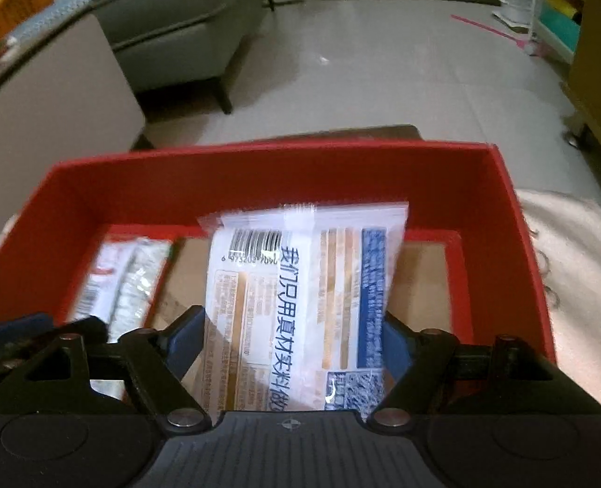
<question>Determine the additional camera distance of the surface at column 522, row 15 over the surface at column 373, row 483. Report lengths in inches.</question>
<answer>34 inches</answer>
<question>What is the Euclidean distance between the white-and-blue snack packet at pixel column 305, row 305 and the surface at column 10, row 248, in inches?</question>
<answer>7 inches</answer>
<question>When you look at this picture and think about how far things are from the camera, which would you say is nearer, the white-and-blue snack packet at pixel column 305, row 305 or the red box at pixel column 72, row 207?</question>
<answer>The white-and-blue snack packet</answer>
